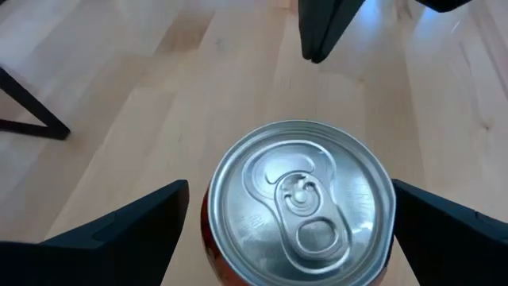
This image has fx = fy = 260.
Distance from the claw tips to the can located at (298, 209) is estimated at 26 mm.
